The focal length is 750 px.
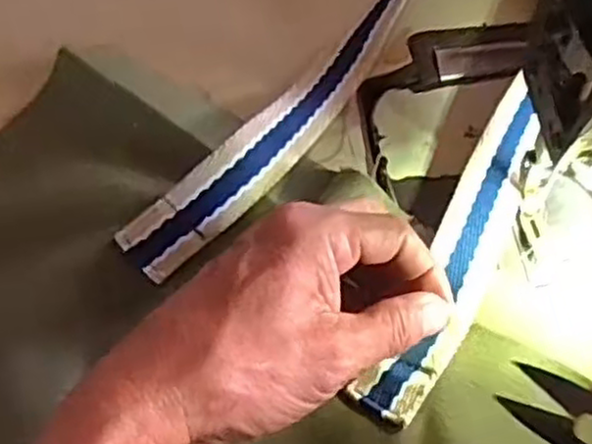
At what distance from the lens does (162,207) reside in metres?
0.344

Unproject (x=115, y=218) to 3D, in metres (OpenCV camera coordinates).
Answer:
(-0.081, -0.001, 0.352)

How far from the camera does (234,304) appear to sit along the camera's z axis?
0.237 metres

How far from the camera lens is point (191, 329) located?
0.233 meters

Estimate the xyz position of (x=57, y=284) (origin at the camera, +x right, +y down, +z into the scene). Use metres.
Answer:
(-0.104, 0.028, 0.339)

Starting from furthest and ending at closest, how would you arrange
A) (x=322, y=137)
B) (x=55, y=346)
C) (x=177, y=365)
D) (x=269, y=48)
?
1. (x=269, y=48)
2. (x=322, y=137)
3. (x=55, y=346)
4. (x=177, y=365)

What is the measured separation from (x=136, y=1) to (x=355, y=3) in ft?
0.398

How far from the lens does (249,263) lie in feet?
0.804

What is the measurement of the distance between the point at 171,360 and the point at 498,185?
0.183 meters

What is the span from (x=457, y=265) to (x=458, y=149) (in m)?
0.076

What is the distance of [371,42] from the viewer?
39.8 cm

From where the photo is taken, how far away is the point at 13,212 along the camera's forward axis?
353 millimetres

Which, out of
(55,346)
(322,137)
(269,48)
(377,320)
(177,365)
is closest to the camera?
(177,365)

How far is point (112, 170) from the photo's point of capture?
360mm

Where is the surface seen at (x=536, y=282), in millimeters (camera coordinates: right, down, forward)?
(109, 27, 328)

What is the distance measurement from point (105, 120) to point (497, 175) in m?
0.187

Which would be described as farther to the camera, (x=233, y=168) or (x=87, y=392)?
(x=233, y=168)

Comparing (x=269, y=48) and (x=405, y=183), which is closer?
(x=405, y=183)

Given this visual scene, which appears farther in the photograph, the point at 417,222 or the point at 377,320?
the point at 417,222

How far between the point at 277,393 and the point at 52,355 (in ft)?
0.446

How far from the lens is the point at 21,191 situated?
0.357 metres

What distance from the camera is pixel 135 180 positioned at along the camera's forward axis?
1.174 ft

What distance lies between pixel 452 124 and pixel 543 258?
0.086 metres
